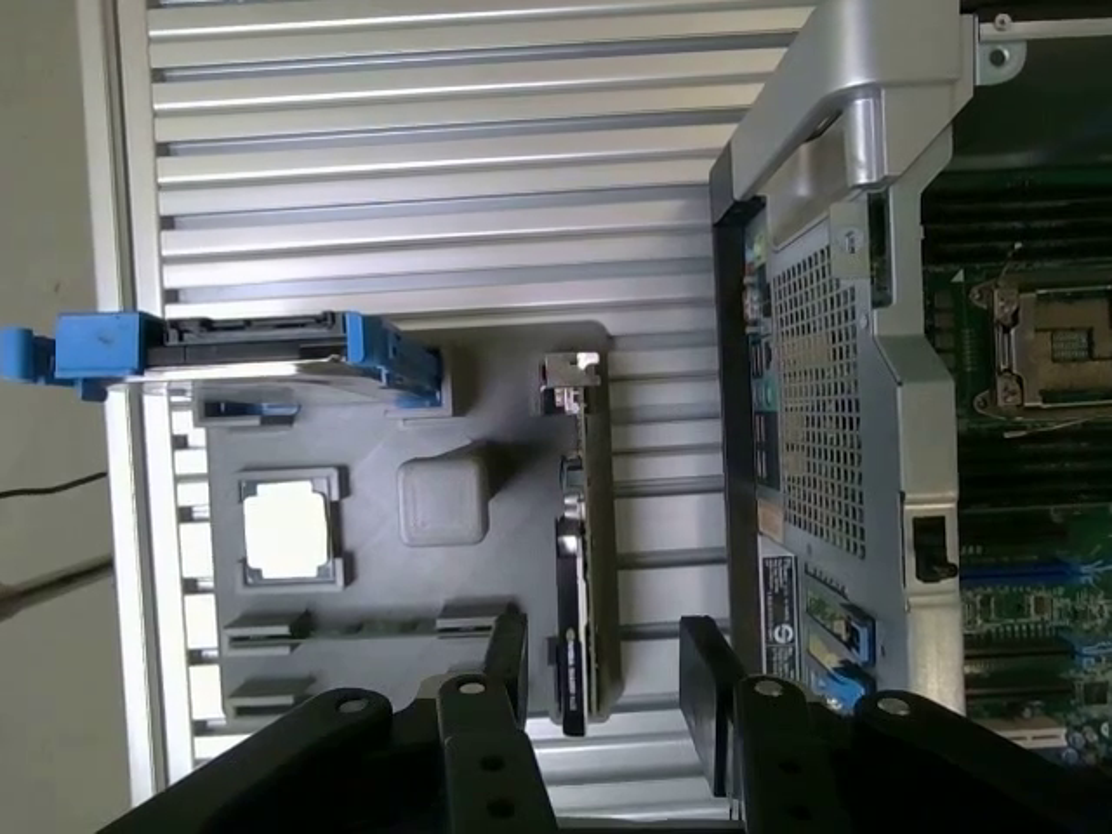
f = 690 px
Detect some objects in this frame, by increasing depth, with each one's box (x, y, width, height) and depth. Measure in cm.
1. green motherboard: [924, 172, 188, 596]; 34.6 cm
2. gray plastic tray: [208, 325, 398, 387]; 35.7 cm

